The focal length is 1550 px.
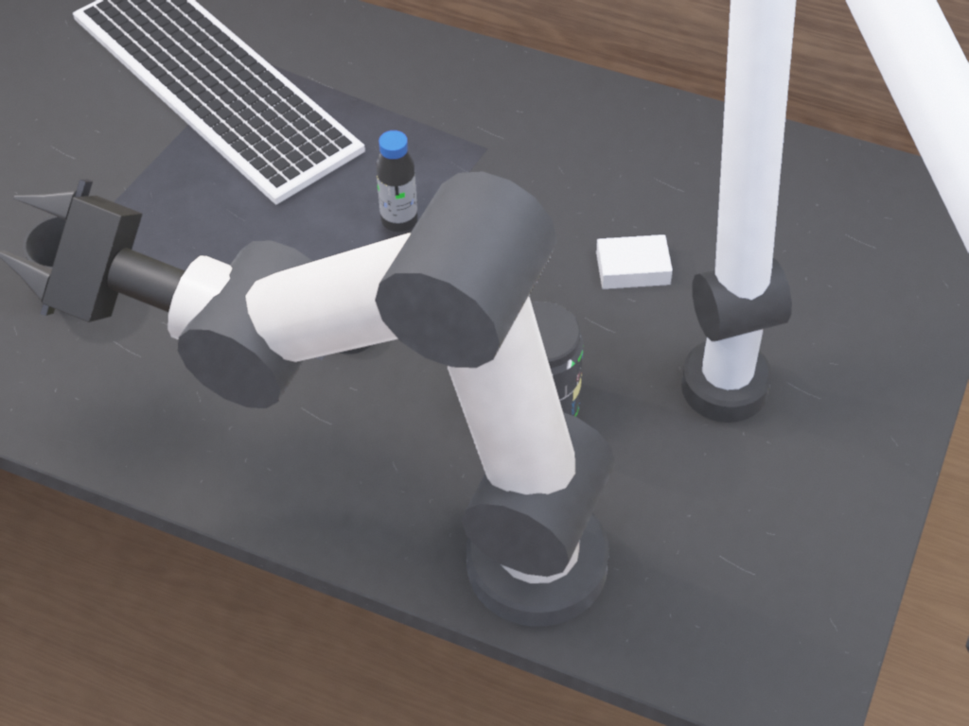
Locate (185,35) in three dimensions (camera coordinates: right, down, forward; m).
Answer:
(-0.373, -0.410, 1.943)

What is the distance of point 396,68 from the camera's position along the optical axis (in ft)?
6.320

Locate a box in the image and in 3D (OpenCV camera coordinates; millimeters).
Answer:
[634,262], at (164, -110, 1695)

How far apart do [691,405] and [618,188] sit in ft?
1.053

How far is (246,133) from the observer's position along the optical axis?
1.836 m

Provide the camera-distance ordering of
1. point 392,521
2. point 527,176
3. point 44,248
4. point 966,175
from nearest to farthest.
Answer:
point 966,175 → point 392,521 → point 44,248 → point 527,176

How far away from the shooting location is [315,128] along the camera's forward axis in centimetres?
184.3

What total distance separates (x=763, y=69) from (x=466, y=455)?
1.658ft

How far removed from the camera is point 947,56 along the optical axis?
3.364ft

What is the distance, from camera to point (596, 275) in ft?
5.630

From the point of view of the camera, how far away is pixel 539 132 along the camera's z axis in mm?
1854

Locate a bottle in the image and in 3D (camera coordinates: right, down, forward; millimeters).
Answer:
(396, 182), at (-97, -197, 1696)

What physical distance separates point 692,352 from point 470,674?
2.417ft

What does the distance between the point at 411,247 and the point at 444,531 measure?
0.444 m

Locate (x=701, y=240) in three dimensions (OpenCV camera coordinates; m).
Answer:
(0.244, -0.138, 1.746)

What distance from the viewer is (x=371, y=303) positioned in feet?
3.993

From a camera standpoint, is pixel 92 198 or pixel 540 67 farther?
pixel 540 67

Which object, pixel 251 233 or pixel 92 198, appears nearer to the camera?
pixel 92 198

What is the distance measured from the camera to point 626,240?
1714 millimetres
